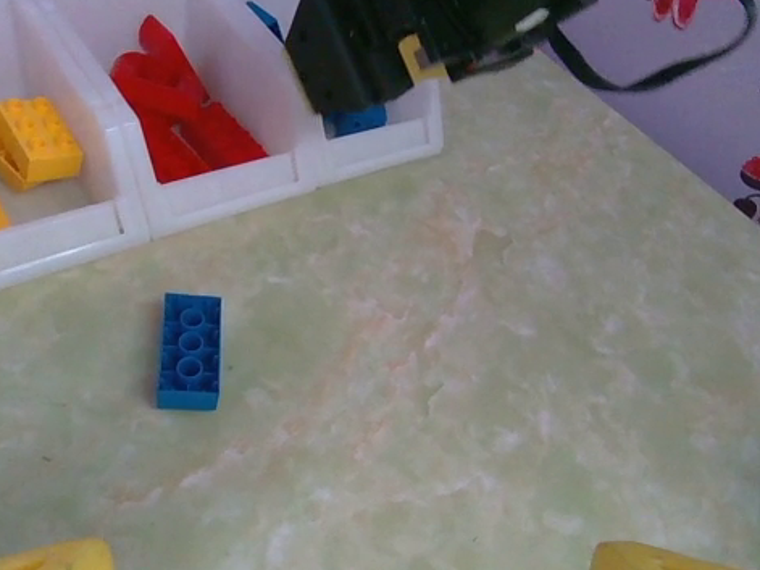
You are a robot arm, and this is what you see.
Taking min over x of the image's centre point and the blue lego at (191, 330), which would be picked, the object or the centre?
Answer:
the object
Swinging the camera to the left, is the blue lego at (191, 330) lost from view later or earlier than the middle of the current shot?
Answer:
later
